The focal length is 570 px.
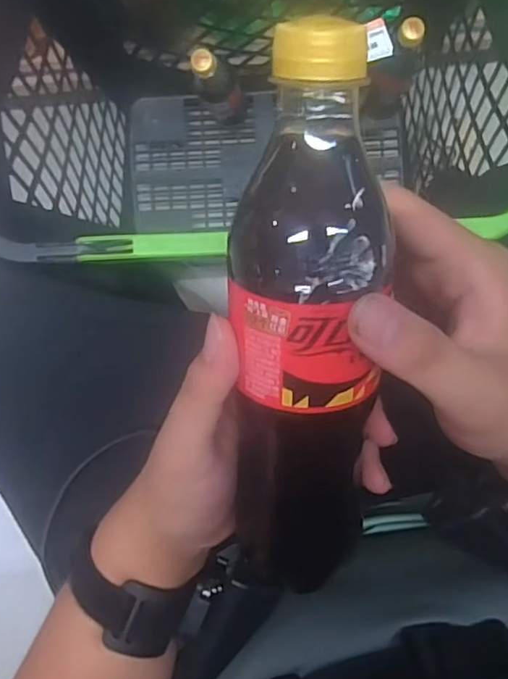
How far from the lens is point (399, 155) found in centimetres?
96.6

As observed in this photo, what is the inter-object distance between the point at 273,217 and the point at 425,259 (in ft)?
0.230

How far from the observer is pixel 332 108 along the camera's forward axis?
0.604 ft

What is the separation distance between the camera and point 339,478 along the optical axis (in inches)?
10.01

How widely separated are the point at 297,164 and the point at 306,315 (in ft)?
0.165

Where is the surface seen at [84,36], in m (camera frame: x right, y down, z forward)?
(-0.212, -0.381, 0.734)

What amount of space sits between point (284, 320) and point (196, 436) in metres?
0.062

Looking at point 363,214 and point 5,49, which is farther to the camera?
point 5,49

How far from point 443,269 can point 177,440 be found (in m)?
0.125

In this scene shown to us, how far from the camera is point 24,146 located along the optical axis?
65.0 centimetres

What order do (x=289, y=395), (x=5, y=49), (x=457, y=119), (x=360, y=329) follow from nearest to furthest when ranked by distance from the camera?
(x=360, y=329) → (x=289, y=395) → (x=5, y=49) → (x=457, y=119)

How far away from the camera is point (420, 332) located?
0.633ft

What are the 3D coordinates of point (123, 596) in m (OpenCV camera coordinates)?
(-0.061, 0.121, 0.272)

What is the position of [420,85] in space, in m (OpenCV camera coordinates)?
(0.248, -0.377, 0.842)

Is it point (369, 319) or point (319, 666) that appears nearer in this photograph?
point (369, 319)

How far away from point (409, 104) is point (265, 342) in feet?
2.696

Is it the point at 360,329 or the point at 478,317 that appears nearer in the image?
the point at 360,329

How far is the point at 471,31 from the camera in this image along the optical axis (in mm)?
661

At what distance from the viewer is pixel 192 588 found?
0.966ft

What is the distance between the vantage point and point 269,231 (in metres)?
0.197

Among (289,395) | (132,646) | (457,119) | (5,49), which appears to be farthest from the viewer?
(457,119)

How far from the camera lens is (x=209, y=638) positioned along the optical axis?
300mm

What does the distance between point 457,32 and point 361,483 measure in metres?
0.653
